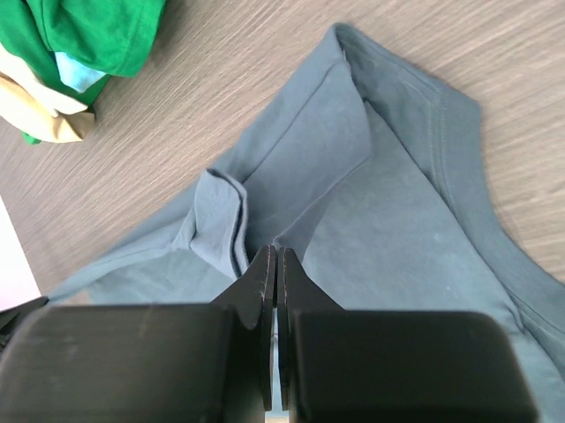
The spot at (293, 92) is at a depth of 11 in.
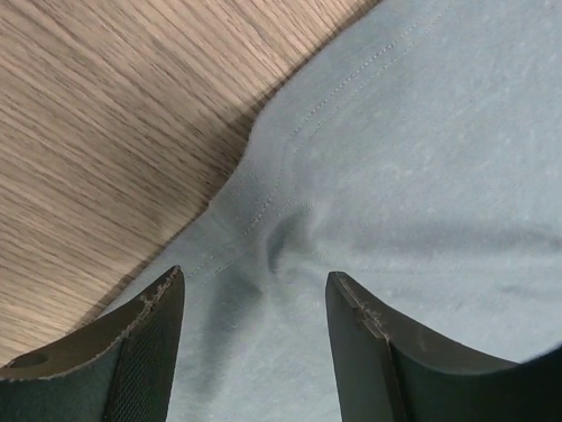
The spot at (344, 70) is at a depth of 7 in.
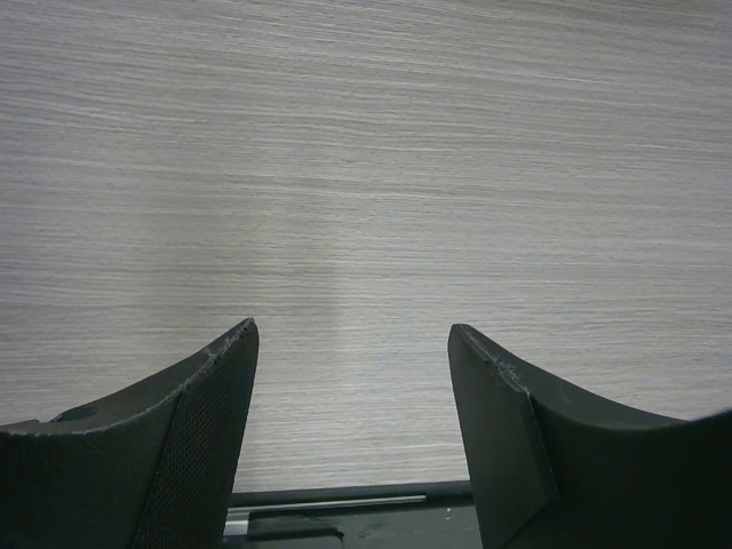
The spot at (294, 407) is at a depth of 13 in.
